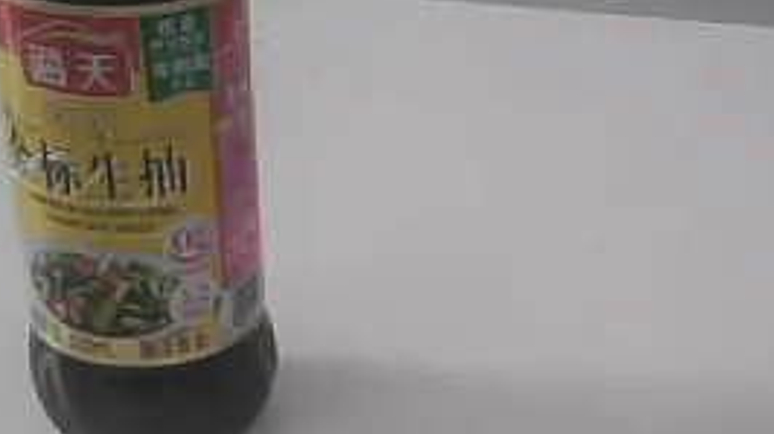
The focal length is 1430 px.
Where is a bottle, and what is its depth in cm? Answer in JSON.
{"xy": [114, 138], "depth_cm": 33.3}
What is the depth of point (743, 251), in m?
0.511
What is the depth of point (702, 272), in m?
0.499
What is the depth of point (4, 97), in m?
0.337
